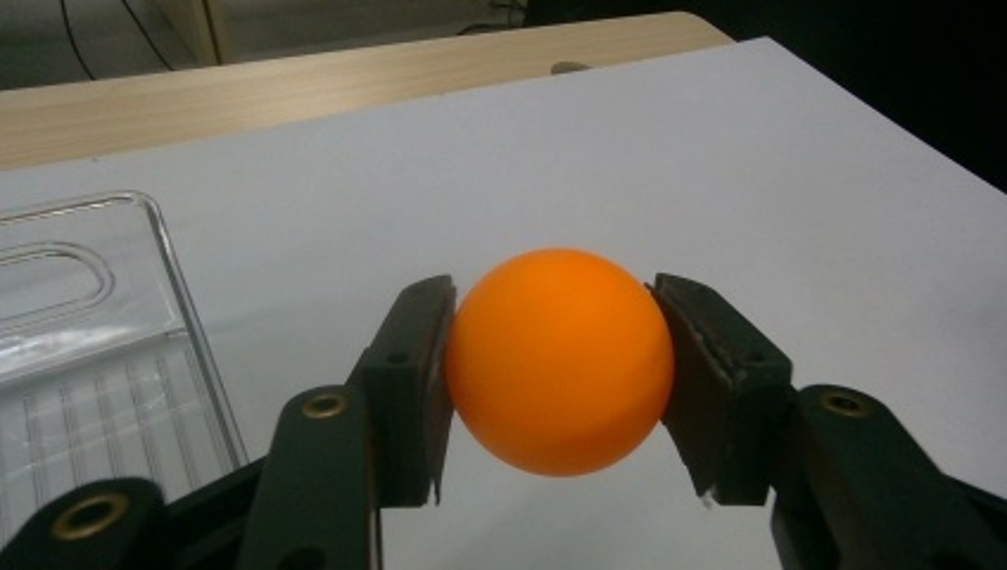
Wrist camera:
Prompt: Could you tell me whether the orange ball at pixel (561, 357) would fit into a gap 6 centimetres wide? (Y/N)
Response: Y.

